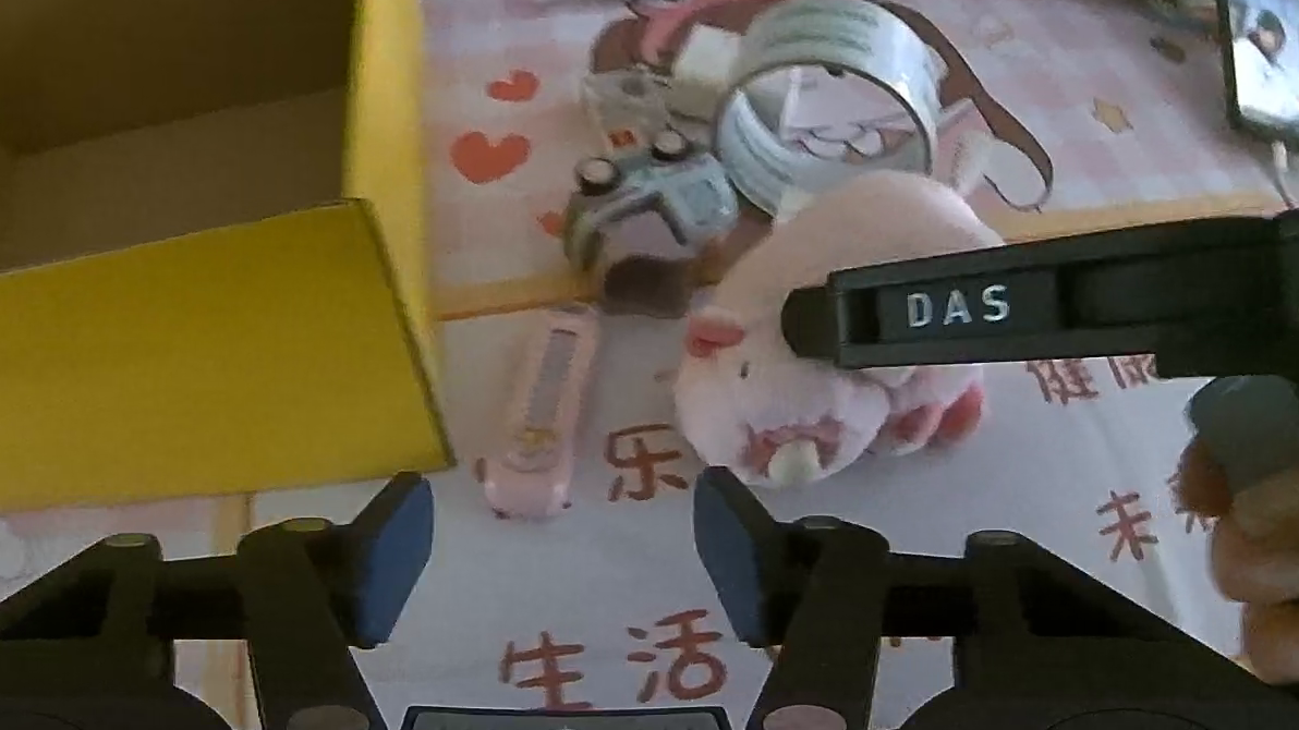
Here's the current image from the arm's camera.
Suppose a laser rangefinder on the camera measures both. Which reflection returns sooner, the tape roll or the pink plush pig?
the pink plush pig

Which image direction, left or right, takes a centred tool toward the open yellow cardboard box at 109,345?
left

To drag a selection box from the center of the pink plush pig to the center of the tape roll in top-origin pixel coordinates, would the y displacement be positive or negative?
negative

